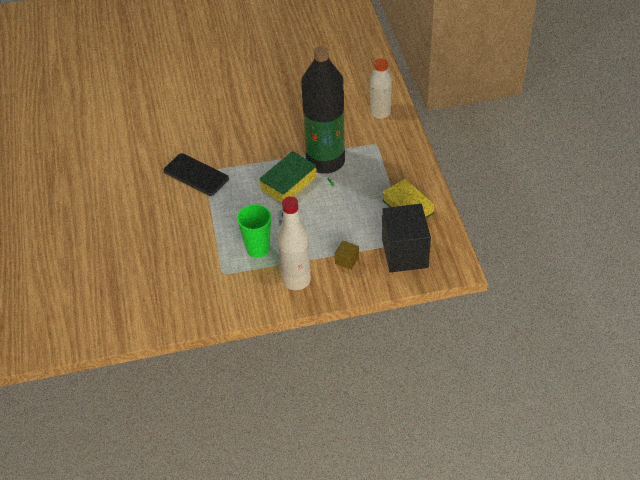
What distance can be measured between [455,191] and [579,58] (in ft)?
2.77

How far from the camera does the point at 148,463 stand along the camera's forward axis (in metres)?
2.85

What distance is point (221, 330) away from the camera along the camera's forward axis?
2035 mm

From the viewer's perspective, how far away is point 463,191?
11.384 ft

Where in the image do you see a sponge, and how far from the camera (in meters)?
(407,197), 2.205 meters

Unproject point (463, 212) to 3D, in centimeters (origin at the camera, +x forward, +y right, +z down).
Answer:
(340.9, 47.2, -9.0)

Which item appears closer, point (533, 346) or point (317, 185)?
point (317, 185)

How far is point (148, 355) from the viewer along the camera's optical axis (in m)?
2.03

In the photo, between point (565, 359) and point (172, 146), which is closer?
point (172, 146)

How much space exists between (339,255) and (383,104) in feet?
1.48

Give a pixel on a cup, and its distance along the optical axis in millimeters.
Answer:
(255, 229), 2069 millimeters

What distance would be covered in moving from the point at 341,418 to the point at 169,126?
100.8 cm

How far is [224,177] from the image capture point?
229.2cm

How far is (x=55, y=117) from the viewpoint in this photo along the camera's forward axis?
2449 millimetres

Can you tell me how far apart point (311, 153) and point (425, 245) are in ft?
1.21

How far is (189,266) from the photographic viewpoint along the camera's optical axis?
214.3cm

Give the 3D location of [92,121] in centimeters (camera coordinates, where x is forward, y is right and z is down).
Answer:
(243.6, -53.4, -27.8)

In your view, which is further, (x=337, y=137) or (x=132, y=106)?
(x=132, y=106)

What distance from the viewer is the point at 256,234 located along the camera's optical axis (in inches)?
81.96
